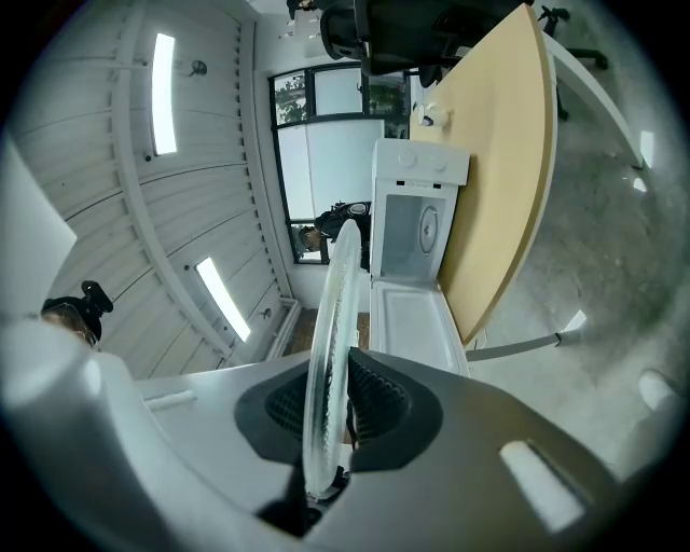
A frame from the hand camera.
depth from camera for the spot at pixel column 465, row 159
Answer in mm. That's 292 millimeters.
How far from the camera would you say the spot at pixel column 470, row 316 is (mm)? Its depth is about 345 millimeters.
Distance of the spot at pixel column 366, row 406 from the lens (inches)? I'd say 3.2 inches.
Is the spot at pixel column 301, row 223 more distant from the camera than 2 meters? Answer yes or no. yes
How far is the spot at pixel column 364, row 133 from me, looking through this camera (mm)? It's about 1686 millimeters away.
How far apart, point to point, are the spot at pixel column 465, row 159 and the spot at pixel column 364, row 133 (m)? My estimate is 2.045 meters.
